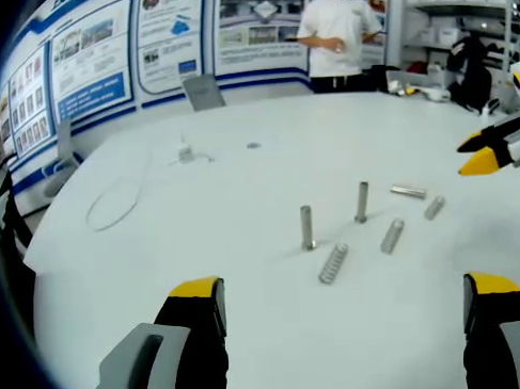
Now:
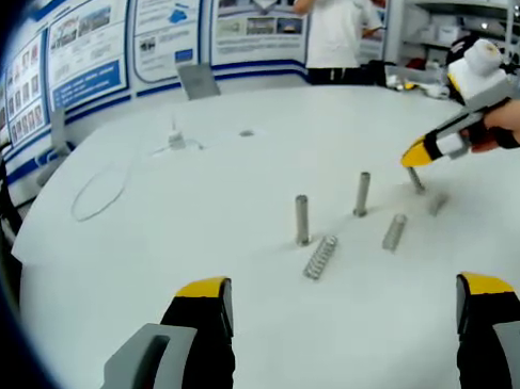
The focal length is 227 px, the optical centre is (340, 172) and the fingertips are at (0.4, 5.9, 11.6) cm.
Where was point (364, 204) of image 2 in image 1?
[364, 211]
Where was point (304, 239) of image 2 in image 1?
[309, 245]
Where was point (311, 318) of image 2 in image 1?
[316, 317]
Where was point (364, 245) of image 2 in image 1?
[365, 249]
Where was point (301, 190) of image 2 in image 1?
[305, 200]
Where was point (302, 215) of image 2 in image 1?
[307, 224]
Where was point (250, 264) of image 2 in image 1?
[257, 269]
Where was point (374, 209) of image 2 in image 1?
[373, 215]
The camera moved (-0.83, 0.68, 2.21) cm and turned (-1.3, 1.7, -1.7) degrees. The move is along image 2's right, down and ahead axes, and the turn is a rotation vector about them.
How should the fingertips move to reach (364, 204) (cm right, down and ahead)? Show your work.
In image 1: (364, 211)
Lens distortion: small
Corrected for the turn = (364, 211) rotated by (1.3, -1.7, 1.7) degrees = (356, 206)
Parallax in x = 356 - 364 = -8 px, too small to triangulate
Depth by eye ≈ 27.1 cm
Right of the camera = (x - centre x) * depth / focal length = (364 - 340) * 27.1 / 227 = 2.9 cm
Down from the camera = (y - centre y) * depth / focal length = (204 - 172) * 27.1 / 227 = 3.8 cm
Offset = (right, down, depth) - fingertips = (2.9, 3.8, 27.1) - (0.4, 5.9, 11.6) = (2.5, -2.1, 15.5) cm
Would the fingertips close on that exact spot? no
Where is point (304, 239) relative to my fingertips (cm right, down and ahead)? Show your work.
In image 1: (309, 245)
Lens distortion: small
Corrected for the turn = (309, 245) rotated by (1.3, -1.7, 1.7) degrees = (300, 239)
Parallax in x = 300 - 304 = -4 px, too small to triangulate
Depth by eye ≈ 22.9 cm
Right of the camera ≈ -3.7 cm
Down from the camera ≈ 7.0 cm
Offset = (right, down, depth) - fingertips = (-3.7, 7.0, 22.9) - (0.4, 5.9, 11.6) = (-4.1, 1.1, 11.3) cm
Would the fingertips close on that exact spot? no
